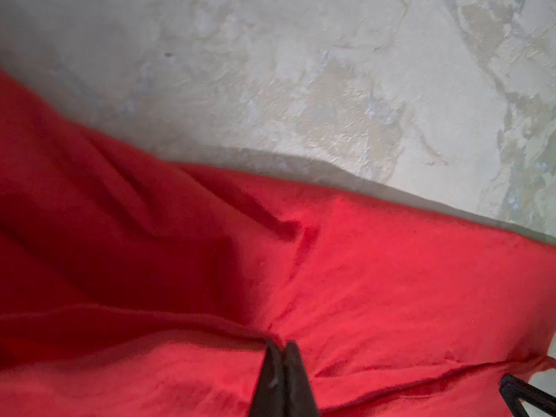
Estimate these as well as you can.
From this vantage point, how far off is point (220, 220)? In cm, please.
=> 12.4
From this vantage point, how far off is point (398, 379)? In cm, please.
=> 23.6
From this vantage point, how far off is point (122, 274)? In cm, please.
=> 12.1
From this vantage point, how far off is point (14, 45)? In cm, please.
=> 9.1
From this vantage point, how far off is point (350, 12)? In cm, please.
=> 12.6
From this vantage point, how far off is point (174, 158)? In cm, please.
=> 12.0
